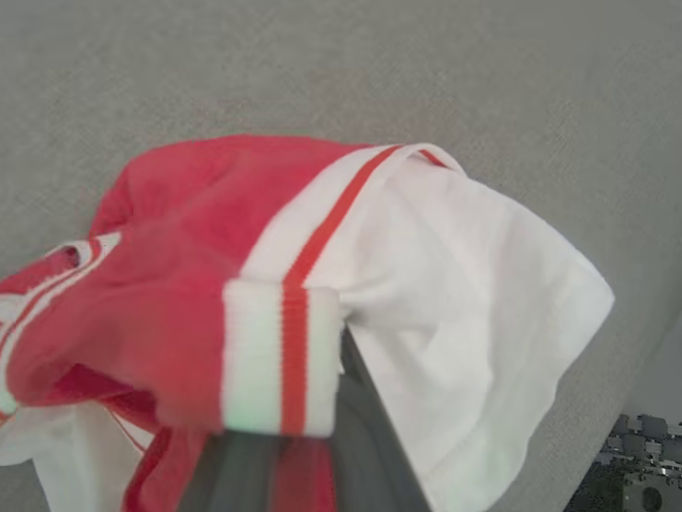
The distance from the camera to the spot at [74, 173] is 24cm.
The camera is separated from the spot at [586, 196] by 32cm.
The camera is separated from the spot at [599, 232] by 31cm.
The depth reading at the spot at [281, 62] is 29cm.
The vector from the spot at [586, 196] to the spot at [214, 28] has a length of 28cm.
